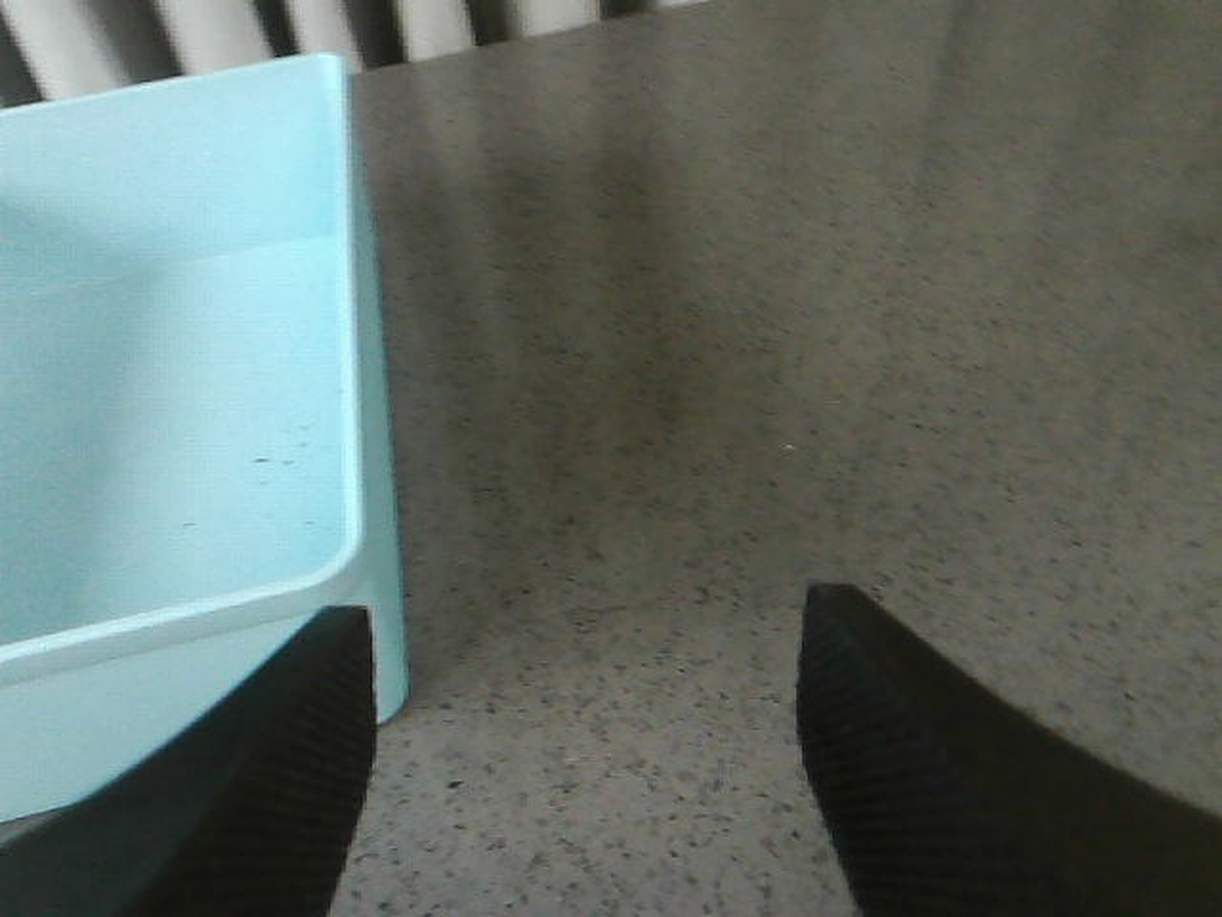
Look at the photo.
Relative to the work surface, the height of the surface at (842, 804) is 204 millimeters.
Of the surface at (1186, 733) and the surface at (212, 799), the surface at (1186, 733) is lower.
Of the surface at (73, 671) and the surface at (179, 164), the surface at (73, 671) is higher.
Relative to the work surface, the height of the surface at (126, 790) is 236 millimeters.
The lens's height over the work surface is 308 millimeters.
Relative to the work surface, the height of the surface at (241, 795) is 233 millimeters.
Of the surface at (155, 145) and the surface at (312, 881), the surface at (155, 145) is lower.
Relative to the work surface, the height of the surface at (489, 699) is 0 millimeters.
